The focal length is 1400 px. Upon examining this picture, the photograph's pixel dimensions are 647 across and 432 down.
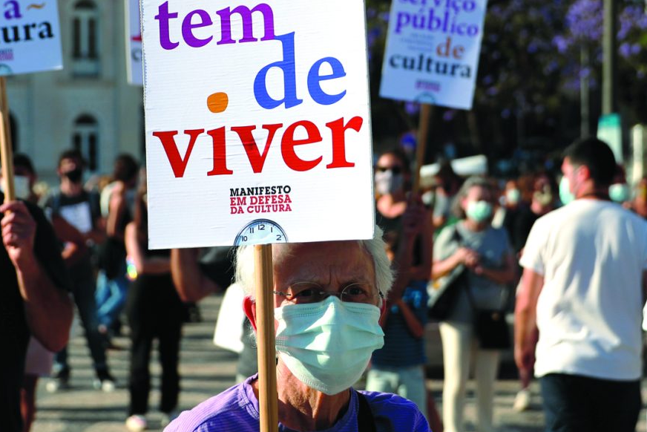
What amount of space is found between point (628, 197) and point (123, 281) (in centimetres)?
977

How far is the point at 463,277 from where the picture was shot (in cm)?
918

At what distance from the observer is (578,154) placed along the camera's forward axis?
6378mm

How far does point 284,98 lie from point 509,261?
23.2ft

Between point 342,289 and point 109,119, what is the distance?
162ft

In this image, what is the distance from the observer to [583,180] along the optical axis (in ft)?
20.9

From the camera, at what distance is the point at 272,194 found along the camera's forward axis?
245cm

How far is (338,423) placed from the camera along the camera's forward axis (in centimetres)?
244

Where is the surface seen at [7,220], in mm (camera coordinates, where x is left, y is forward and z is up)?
(883, 3958, -13)

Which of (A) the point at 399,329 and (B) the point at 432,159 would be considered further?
(B) the point at 432,159

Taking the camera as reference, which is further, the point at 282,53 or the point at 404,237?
the point at 404,237

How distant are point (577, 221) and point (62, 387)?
7.15 metres

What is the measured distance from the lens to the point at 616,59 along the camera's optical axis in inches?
698

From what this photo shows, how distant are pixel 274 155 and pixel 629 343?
3996mm

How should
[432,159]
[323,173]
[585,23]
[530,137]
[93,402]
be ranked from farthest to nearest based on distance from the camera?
1. [530,137]
2. [432,159]
3. [585,23]
4. [93,402]
5. [323,173]

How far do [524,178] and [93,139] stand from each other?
34.1 metres

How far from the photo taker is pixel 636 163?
28.3m

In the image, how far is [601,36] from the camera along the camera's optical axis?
2971 cm

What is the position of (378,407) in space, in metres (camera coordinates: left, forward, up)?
(-0.10, 2.51, -0.34)

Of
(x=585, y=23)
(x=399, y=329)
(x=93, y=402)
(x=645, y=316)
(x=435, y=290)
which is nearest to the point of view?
(x=645, y=316)

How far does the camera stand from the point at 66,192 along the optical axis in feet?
42.9

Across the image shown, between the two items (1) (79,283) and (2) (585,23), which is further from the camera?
(2) (585,23)

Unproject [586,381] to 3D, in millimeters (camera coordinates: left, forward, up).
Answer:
(-1135, 6046, -715)
